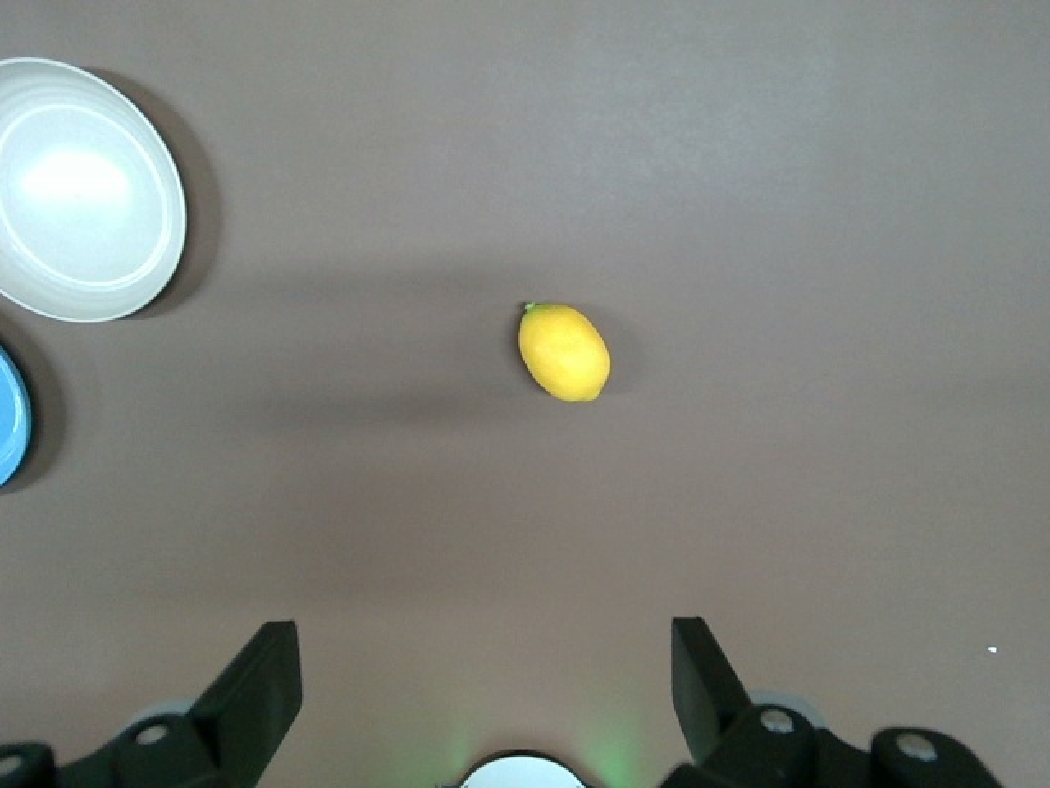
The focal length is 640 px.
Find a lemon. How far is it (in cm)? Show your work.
Pixel: (565, 352)
Edges: (563, 304), (563, 401)
Apparent span = 401 - 304 = 97 px
Physical span ≈ 7.6 cm
Distance from the camera = focal length * physical span / apparent span = 640 * 7.6 / 97 = 50.1 cm
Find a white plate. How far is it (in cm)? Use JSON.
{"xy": [82, 189], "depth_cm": 51.4}
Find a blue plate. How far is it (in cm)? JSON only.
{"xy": [9, 419], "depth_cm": 57.0}
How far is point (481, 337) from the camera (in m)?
0.546
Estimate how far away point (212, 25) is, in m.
0.480
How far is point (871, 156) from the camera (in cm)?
49.3
